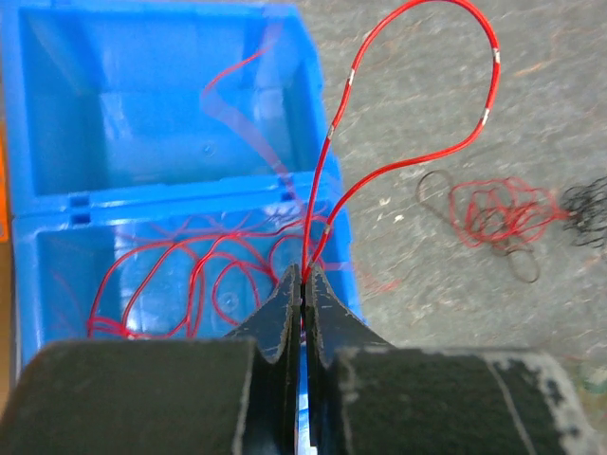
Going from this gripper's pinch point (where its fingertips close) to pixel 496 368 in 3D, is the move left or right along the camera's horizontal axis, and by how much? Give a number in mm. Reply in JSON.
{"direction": "right", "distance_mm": 19}

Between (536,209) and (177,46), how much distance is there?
17.61 inches

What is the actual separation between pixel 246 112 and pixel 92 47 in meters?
0.144

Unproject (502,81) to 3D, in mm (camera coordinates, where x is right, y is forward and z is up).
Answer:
(256, 489, 196)

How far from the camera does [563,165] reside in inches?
19.41

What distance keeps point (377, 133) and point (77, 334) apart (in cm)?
34.6

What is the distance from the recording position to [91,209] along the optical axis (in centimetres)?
23.2

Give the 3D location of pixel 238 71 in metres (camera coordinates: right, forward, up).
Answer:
(-0.068, 0.354, 0.150)

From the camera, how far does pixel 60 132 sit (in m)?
0.279

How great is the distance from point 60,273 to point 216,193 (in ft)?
0.383

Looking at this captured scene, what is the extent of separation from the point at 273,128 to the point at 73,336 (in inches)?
10.16

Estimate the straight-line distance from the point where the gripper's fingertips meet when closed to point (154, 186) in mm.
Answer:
146

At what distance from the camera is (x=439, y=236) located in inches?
16.70

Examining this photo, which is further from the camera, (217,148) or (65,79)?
(217,148)

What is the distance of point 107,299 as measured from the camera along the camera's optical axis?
0.317m

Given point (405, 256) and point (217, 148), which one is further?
point (405, 256)

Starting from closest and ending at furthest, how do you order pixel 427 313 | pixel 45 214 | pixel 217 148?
pixel 45 214 < pixel 217 148 < pixel 427 313

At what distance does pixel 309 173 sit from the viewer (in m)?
0.274

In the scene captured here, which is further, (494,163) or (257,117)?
(494,163)

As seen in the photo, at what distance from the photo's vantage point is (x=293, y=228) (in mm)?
364

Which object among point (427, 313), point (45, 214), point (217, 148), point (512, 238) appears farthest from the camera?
point (512, 238)

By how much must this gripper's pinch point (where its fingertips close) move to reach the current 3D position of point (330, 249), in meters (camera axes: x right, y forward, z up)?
(0.022, 0.194, 0.000)

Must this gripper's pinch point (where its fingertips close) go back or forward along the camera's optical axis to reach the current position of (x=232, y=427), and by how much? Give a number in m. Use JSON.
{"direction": "back", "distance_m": 0.115}

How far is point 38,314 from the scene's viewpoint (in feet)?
0.708

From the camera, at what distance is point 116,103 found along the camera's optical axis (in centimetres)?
35.2

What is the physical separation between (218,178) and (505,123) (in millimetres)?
372

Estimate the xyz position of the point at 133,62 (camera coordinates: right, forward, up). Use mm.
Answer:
(-151, 315, 142)
